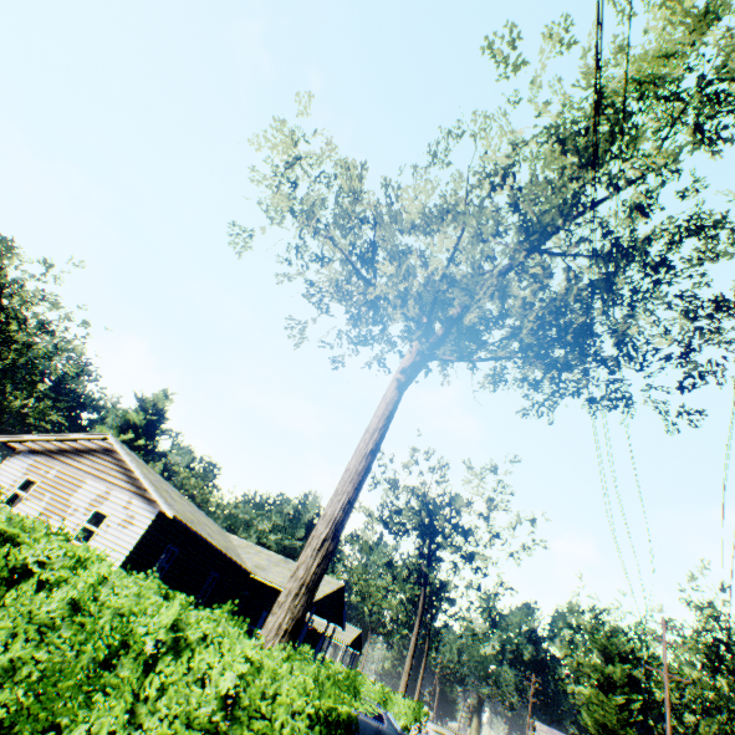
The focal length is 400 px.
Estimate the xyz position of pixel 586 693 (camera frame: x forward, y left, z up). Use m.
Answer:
(40.02, -22.01, -32.58)

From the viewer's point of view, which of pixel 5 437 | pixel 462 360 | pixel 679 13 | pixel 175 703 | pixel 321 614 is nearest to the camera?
pixel 175 703

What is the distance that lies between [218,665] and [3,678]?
2861mm

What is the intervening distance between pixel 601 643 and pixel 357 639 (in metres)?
31.3

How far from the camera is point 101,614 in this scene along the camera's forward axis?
16.7 ft

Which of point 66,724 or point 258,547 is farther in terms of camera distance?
point 258,547

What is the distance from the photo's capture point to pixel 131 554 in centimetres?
1770

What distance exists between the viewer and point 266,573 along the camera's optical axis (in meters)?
26.0

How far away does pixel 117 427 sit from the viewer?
5966 cm

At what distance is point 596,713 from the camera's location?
3828 centimetres

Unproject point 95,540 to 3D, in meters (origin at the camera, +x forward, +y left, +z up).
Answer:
(18.14, 12.09, -7.66)

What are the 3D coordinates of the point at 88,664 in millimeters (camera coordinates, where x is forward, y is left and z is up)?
(4832, 3274, -3495)

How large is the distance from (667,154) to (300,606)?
11.6m

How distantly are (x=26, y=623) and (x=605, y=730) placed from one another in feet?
174

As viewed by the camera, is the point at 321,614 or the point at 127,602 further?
the point at 321,614

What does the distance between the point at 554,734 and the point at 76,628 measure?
98.8 metres

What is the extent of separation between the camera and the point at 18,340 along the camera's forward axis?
43987 millimetres

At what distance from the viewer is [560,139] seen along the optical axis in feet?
26.4

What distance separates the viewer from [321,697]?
440 cm

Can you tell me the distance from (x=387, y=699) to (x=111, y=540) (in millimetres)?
27022

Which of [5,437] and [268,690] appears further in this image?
[5,437]

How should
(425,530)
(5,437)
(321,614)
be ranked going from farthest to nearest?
(425,530), (321,614), (5,437)

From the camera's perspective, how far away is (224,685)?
14.5 feet
